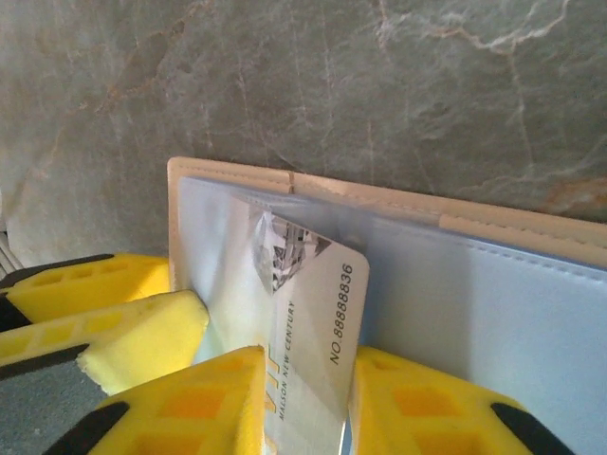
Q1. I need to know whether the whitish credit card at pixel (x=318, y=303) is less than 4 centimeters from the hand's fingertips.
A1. Yes

